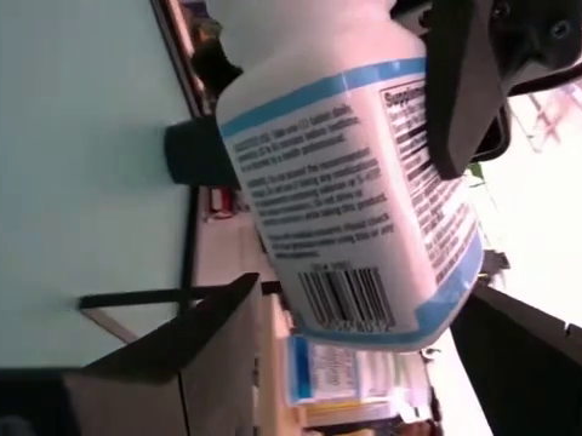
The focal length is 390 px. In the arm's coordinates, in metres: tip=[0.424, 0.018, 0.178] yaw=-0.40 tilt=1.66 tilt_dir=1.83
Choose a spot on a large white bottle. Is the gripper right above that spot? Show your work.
Large white bottle: pixel (367, 224)
Going straight down, the gripper lands: left of the picture
Error right in the picture ~ -0.009 m (measured in the arm's xy plane; from this camera angle, the point appears right of the landing spot)
Error up in the picture ~ -0.028 m
Picture right, in the arm's axes = (cos(yaw), sin(yaw)) = (cos(-0.40), sin(-0.40)) = (0.921, -0.389)
Picture up, in the arm's axes = (-sin(yaw), cos(yaw)) = (0.389, 0.921)
Move = error right * picture right + error up * picture up = -0.009 * (0.921, -0.389) + (-0.028) * (0.389, 0.921) = (-0.019, -0.022) m
New position = tip + move = (0.424, 0.018) + (-0.019, -0.022) = (0.405, -0.004) m
Length of the move = sqrt((-0.019)**2 + (-0.022)**2) = 0.029 m
Lined up (within 0.02 m)? 0.029 >= 0.02, so no
